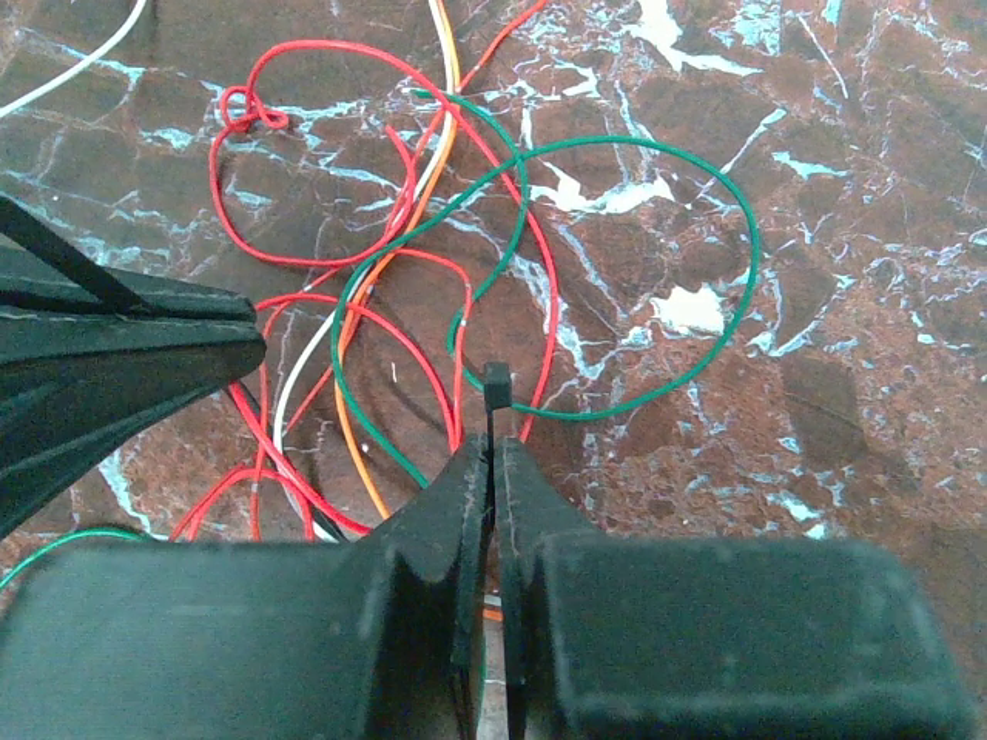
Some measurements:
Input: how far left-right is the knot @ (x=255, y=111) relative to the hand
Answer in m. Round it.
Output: Left: 0.07m.
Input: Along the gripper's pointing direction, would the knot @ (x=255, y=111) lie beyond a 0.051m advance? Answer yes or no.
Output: Yes.
